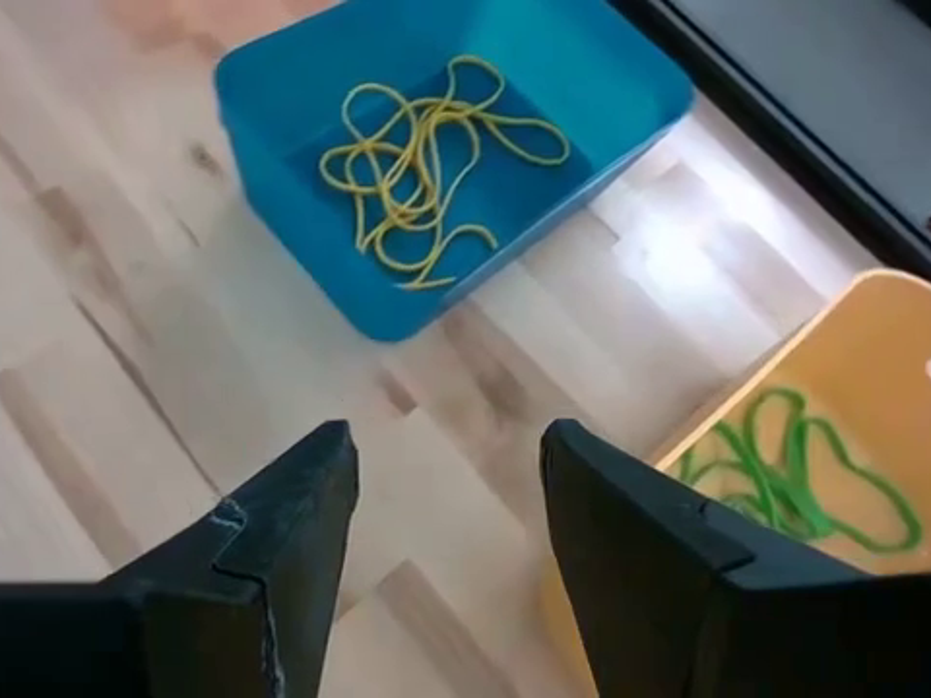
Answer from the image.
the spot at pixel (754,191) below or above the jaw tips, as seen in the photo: Above
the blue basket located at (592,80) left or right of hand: Right
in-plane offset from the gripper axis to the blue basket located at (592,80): 87 mm right, 68 mm up
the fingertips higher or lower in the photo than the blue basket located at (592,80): Lower
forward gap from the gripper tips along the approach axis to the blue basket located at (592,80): 248 mm
